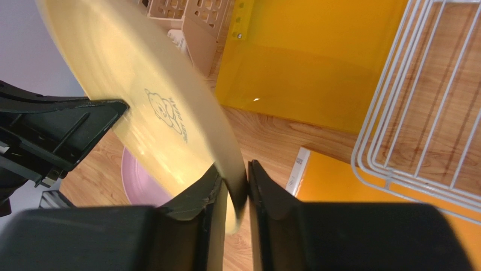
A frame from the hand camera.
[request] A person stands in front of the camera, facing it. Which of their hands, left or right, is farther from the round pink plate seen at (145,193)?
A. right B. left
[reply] B.
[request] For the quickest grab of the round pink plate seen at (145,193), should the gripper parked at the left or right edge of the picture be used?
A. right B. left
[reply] B.
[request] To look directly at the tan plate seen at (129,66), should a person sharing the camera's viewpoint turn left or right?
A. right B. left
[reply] B.
